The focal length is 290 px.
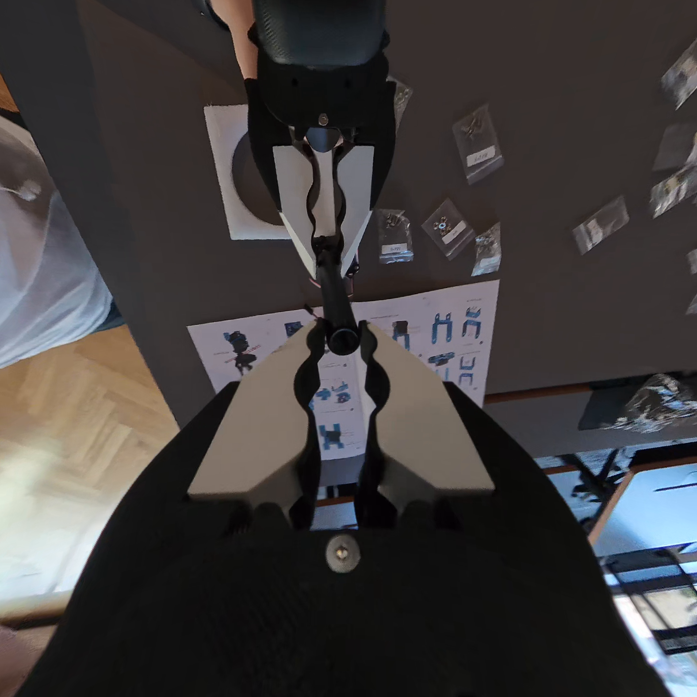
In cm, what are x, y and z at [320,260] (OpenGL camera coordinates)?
(-2.4, 7.6, -25.2)

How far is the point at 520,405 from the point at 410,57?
19.52 inches

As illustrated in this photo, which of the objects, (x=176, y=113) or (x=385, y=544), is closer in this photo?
(x=385, y=544)

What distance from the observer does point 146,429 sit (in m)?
1.782

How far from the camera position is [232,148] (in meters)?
0.293

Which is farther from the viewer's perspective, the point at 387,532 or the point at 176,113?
the point at 176,113

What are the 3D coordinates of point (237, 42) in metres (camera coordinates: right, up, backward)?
(-0.074, 0.204, -0.196)

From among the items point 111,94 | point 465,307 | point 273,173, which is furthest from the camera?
point 465,307

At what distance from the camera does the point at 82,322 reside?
47.2 centimetres

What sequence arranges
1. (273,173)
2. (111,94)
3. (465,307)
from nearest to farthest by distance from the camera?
1. (273,173)
2. (111,94)
3. (465,307)

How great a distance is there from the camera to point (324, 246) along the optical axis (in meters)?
0.318

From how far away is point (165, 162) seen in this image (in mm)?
296

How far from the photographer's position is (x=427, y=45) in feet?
0.895

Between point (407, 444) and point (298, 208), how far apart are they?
0.638 feet

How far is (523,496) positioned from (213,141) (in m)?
0.368

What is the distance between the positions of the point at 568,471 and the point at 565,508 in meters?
1.649

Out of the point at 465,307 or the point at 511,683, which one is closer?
the point at 511,683

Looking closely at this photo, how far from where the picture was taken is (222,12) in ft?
0.644

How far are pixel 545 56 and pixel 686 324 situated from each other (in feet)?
1.470

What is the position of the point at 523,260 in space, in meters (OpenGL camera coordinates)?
(0.228, 0.114, -0.383)

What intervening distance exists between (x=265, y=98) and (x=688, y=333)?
0.666 metres

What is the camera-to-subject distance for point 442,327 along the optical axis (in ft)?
1.360

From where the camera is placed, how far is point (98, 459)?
1852 millimetres
